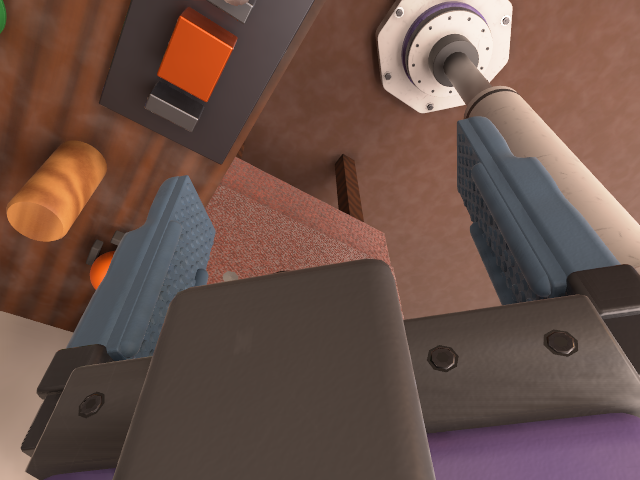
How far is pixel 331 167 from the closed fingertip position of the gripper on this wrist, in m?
1.33

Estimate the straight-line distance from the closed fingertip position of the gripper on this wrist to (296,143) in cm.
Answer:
128.2

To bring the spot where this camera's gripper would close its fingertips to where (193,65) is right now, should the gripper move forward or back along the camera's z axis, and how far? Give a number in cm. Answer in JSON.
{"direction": "forward", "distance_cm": 22.8}

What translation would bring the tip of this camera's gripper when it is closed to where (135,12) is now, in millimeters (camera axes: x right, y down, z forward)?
(-171, -186, 232)

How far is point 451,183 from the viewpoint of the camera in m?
1.52

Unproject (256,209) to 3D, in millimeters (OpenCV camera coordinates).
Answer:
(-132, -63, 883)

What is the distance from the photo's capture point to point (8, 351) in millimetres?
1321

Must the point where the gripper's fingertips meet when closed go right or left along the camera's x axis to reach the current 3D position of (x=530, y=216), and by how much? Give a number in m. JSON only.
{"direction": "right", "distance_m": 0.048}

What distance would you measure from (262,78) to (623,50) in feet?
4.22

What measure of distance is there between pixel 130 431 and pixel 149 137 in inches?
19.35

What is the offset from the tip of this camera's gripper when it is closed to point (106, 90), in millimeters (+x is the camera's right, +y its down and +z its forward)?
(-221, -131, 279)

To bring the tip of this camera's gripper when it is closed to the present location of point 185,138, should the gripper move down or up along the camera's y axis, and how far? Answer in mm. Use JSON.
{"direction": "up", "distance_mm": 91}

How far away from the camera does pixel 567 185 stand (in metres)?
0.57

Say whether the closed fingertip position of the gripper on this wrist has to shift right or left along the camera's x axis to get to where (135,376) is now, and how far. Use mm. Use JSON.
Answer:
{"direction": "left", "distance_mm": 35}

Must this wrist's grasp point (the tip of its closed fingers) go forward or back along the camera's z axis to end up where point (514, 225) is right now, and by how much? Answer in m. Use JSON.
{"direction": "back", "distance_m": 0.057}

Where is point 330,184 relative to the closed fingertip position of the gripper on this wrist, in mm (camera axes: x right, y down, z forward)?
(36, -176, 1354)

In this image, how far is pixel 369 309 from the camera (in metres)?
0.05

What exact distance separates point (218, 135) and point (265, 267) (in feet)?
1.16

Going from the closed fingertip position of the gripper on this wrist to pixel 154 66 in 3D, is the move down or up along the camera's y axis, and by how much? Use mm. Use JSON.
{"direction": "up", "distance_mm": 150}

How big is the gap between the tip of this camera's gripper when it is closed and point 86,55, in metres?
0.39
